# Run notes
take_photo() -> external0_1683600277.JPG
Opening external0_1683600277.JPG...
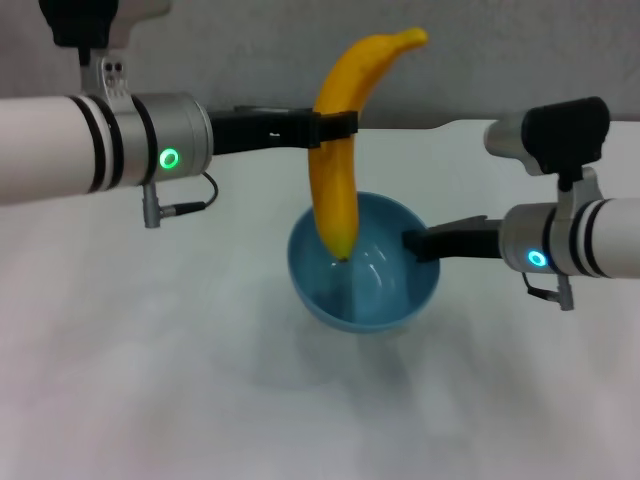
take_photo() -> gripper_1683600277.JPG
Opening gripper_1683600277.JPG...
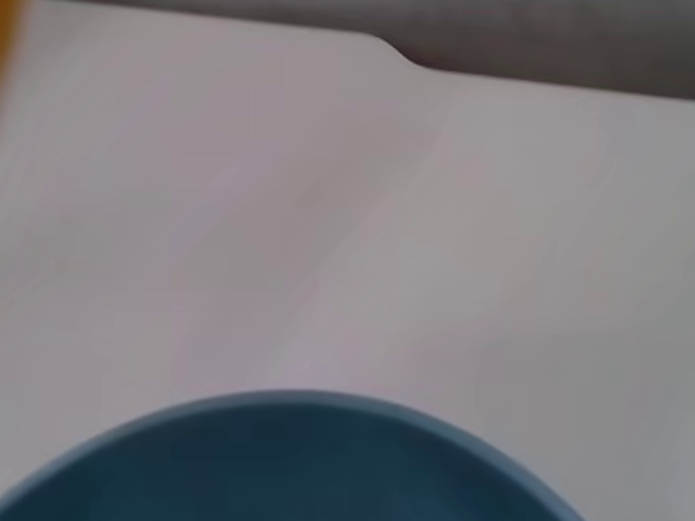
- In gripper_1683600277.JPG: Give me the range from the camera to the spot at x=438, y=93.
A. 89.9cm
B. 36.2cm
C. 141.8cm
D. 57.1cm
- D. 57.1cm
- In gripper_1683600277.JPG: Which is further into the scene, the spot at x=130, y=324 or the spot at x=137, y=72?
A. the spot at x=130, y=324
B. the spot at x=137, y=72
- B. the spot at x=137, y=72
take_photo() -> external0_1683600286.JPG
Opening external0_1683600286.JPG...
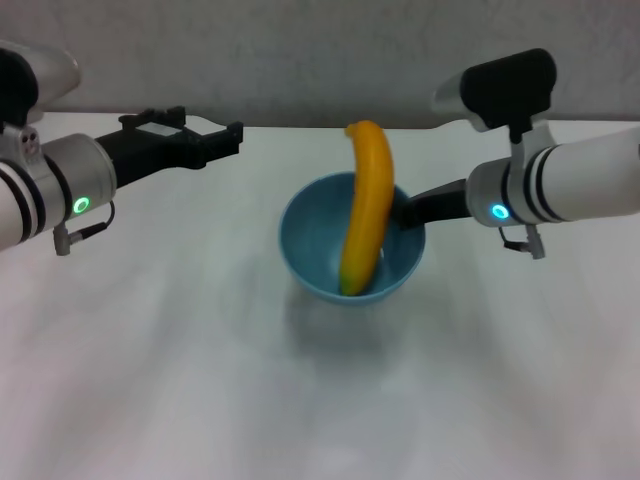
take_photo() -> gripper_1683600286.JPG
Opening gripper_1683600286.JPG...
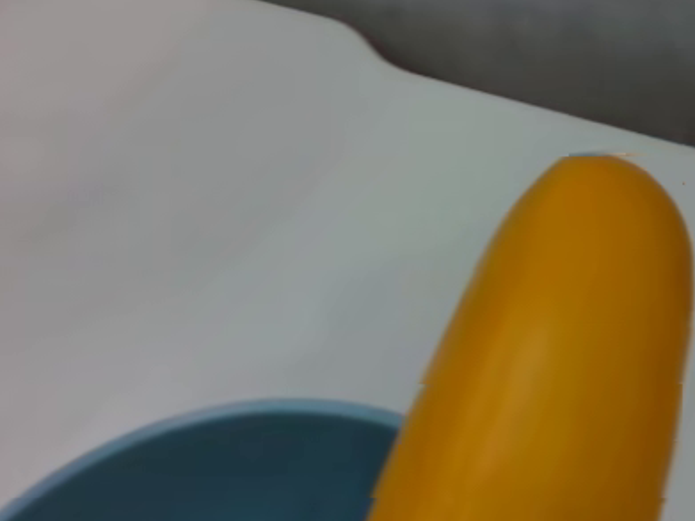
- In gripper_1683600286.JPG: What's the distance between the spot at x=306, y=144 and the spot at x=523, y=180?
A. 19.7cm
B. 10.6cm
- B. 10.6cm
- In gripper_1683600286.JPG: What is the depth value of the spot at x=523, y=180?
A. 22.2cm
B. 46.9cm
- B. 46.9cm
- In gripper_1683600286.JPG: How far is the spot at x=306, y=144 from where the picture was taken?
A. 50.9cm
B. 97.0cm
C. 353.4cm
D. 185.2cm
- A. 50.9cm
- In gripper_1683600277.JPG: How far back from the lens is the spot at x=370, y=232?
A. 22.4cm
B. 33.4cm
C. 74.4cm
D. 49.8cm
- D. 49.8cm
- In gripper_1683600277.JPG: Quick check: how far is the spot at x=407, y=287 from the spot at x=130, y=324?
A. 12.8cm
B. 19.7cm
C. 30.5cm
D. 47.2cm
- A. 12.8cm
